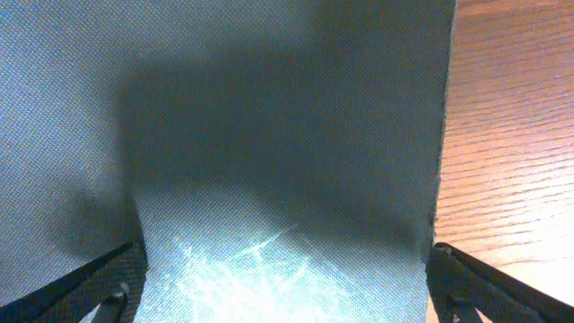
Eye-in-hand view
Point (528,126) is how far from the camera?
17.8 cm.
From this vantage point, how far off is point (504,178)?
18.5 cm.
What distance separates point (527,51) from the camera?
16.8 cm.
